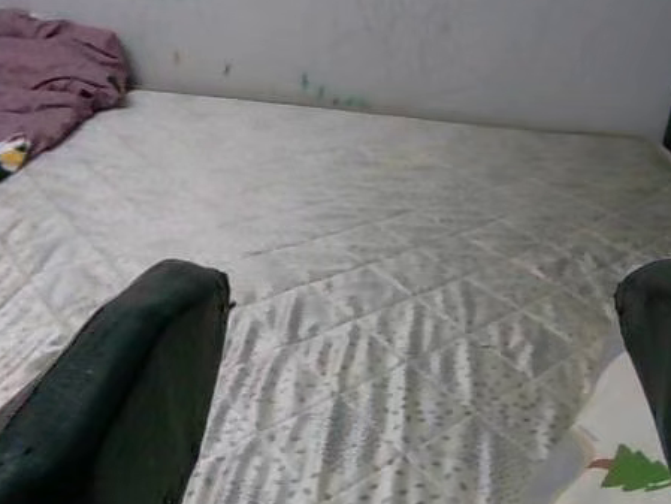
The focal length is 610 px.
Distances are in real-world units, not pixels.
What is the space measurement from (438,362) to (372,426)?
123 mm

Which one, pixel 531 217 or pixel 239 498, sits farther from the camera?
pixel 531 217

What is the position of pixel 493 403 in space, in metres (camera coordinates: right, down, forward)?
(0.165, 0.158, 0.624)

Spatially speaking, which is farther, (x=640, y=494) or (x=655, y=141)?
(x=655, y=141)

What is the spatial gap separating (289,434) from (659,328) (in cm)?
52.6

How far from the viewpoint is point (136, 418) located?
6.9 cm

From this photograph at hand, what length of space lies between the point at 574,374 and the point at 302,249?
0.399m

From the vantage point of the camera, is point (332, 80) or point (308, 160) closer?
point (308, 160)

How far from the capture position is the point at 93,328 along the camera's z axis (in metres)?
0.073

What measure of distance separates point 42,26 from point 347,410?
1.186 metres

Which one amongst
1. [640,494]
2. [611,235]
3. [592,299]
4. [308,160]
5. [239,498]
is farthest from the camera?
[308,160]

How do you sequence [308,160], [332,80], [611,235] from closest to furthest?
[611,235]
[308,160]
[332,80]

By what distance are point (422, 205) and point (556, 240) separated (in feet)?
0.726

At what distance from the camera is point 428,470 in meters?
0.550

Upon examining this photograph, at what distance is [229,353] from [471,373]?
267 millimetres

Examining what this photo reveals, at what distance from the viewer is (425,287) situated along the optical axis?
79.7 centimetres

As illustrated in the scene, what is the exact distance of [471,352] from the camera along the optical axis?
69.2 cm

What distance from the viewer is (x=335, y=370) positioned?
2.166 ft

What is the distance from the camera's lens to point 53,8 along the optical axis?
138.7 cm

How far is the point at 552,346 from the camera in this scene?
0.705 m

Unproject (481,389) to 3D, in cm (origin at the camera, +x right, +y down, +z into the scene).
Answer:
(15.7, 14.7, 64.1)

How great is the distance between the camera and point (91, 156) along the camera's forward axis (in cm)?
110.3

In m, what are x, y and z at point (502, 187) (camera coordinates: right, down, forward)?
(0.301, -0.115, 1.073)
